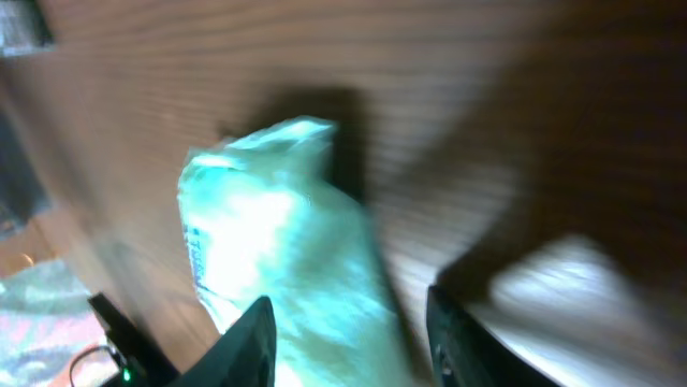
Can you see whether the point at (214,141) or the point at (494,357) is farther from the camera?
point at (214,141)
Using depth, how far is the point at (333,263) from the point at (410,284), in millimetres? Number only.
24
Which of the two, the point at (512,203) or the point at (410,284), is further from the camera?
point at (410,284)
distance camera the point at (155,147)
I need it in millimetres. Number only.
179
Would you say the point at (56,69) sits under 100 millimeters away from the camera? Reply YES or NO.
NO
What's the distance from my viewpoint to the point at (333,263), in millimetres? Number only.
98
